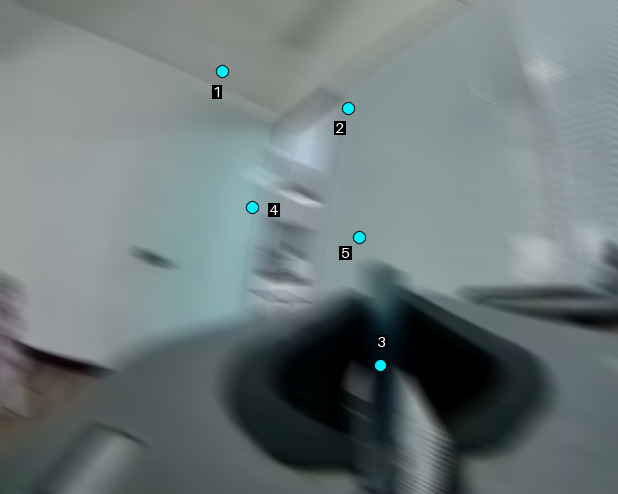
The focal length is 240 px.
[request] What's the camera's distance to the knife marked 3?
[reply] about 0.11 m
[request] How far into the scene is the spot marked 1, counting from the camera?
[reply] about 1.97 m
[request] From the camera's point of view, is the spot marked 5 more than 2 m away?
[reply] no
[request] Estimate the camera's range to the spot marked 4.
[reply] about 2.20 m
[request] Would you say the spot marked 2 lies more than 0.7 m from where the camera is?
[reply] yes
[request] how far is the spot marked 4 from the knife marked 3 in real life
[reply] about 2.19 m
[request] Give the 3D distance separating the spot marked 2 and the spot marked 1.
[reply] about 1.59 m
